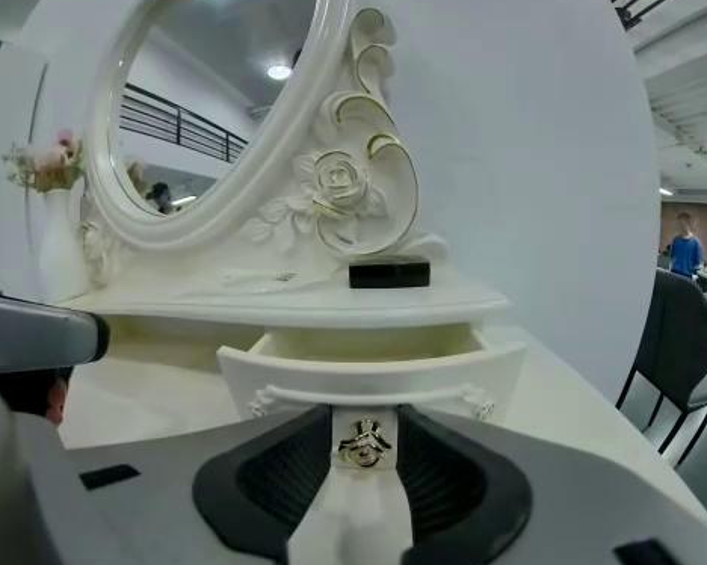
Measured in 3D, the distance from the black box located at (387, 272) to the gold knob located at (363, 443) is 0.115 metres.
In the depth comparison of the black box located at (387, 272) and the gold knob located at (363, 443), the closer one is the gold knob.
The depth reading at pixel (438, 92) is 0.220 metres.
